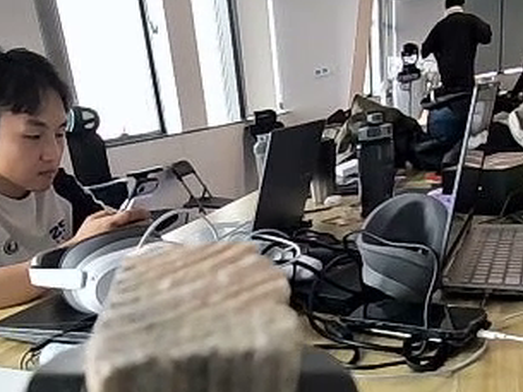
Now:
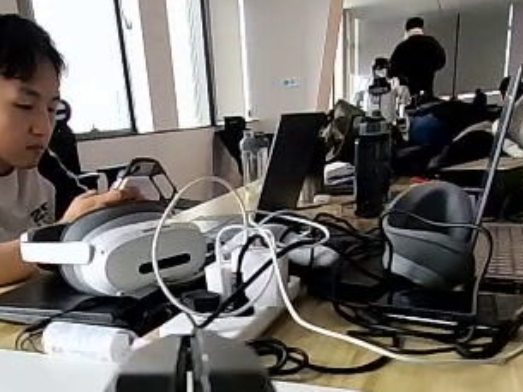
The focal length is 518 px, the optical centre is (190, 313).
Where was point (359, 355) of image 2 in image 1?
hidden
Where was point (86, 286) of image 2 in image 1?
[83, 307]
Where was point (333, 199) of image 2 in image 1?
[343, 200]
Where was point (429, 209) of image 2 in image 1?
[406, 221]
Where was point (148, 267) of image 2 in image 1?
hidden
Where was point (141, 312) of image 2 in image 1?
hidden
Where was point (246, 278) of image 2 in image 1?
hidden
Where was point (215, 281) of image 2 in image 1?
hidden
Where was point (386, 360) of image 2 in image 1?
hidden
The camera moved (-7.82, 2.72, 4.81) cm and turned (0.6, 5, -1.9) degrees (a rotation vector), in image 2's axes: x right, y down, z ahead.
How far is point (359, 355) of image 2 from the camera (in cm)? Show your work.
Match in image 1: hidden, so can't triangulate
Estimated depth ≈ 49.1 cm
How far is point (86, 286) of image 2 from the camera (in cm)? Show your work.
Match in image 1: (83, 307)
Lens distortion: small
Without the rotation = (83, 307) rotated by (-0.6, -5, 1.9) degrees = (35, 308)
Parallax in x = 35 − 86 = -51 px
Pixels from centre = 35 − 190 = -155 px
Depth = (focal length × move right − pixels from centre × move ahead) ÷ parallax = (518 × (-7.82) − (-155) × 4.81) ÷ (-51) = (-4050.76 − (-745.55)) ÷ (-51) = -3305.21 ÷ (-51) = 64.8 cm
